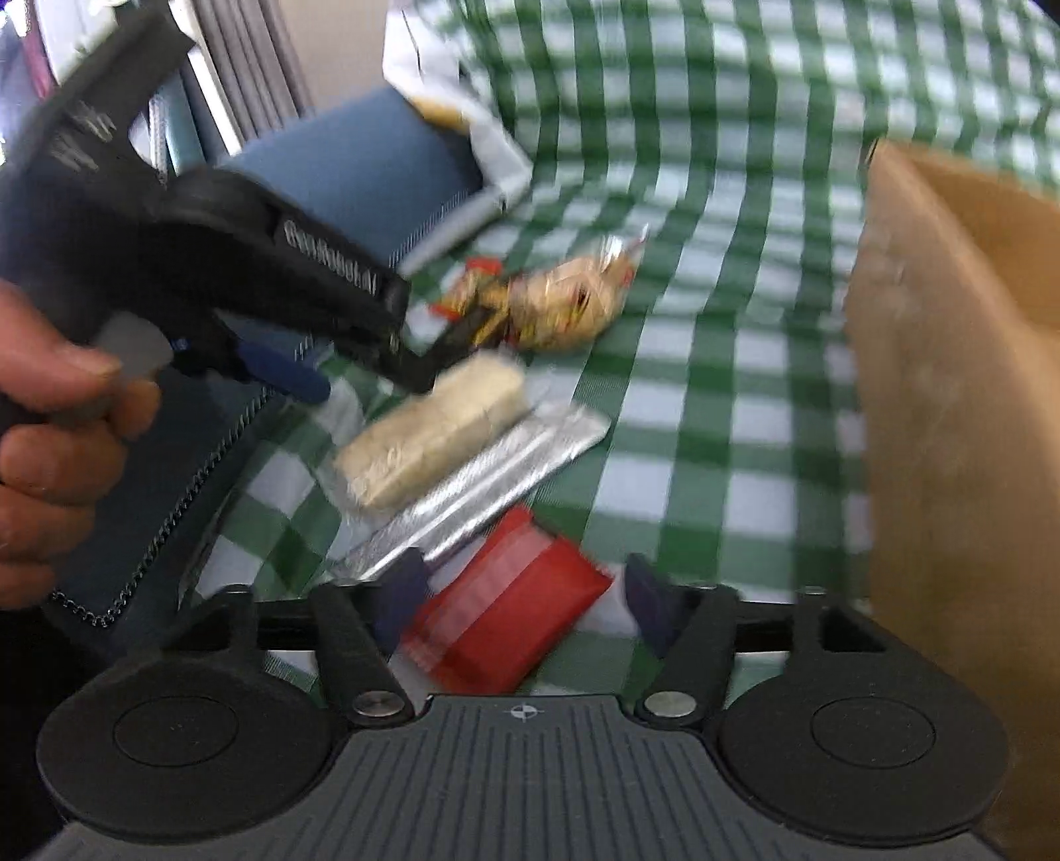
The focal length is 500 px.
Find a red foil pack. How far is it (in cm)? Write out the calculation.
Pixel: (524, 590)
Edge pixels: (461, 573), (547, 652)
Span in pixels = √((547 - 461)² + (652 - 573)²) = 117 px
True span ≈ 3.6 cm
Distance from the camera = focal length × true span / span in pixels = 500 × 3.6 / 117 = 15.4 cm
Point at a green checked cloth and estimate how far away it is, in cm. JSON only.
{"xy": [723, 126], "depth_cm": 40.5}
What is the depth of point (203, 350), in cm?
17.2
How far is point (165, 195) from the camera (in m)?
0.092
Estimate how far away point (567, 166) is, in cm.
50.5
